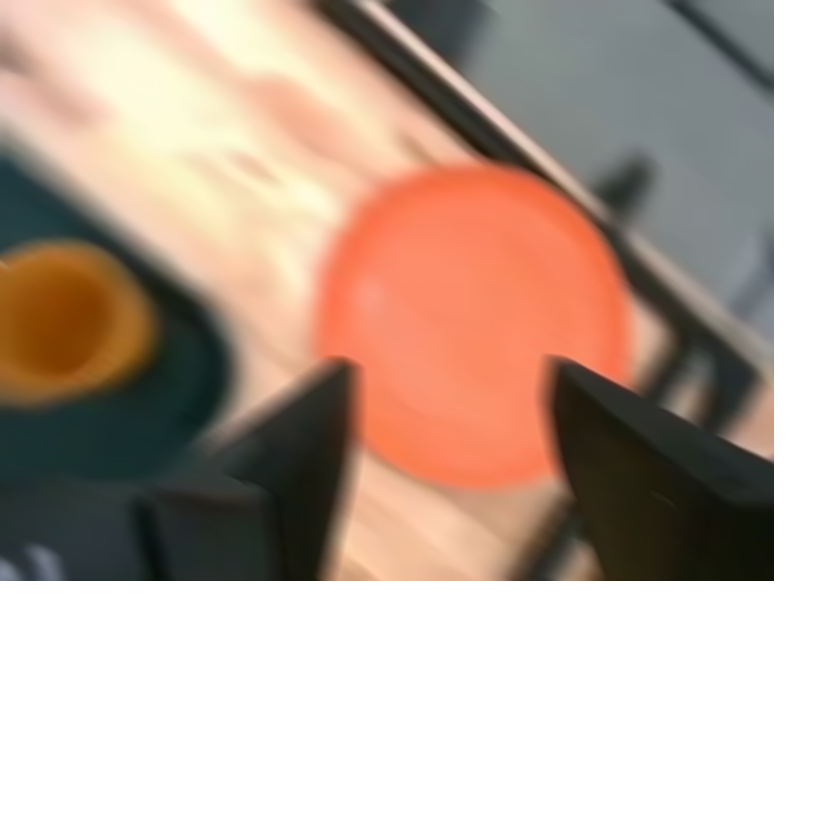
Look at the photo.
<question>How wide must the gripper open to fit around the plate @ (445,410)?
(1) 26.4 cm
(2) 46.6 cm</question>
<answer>1</answer>
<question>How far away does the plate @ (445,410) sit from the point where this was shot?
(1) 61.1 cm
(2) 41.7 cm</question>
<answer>2</answer>
